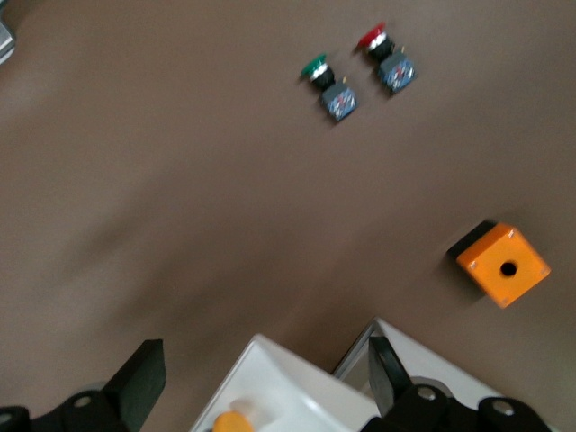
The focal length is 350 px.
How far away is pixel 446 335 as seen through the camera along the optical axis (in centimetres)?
51.8

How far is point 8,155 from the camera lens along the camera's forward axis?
19.02 inches

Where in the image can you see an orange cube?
(501,262)

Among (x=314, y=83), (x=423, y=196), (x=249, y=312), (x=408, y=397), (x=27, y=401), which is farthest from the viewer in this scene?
(x=27, y=401)

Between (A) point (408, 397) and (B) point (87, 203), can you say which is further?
(B) point (87, 203)

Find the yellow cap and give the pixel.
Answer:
(232, 421)

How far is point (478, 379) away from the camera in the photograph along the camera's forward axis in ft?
1.745

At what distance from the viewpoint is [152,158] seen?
48.0cm

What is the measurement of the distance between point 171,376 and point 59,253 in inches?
9.96

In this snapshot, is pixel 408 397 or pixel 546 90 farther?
pixel 546 90

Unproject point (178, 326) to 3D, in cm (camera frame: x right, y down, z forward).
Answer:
(-16.9, 16.5, 52.7)

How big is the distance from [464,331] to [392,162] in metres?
0.278

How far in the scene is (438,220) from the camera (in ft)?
1.592

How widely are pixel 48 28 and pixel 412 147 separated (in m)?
0.504

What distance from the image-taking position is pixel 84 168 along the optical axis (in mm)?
484

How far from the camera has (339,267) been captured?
0.503 m

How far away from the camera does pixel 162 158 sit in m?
0.479

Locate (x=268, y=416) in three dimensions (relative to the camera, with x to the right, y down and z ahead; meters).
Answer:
(-0.019, 0.178, 0.309)

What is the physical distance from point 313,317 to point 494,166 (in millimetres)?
330
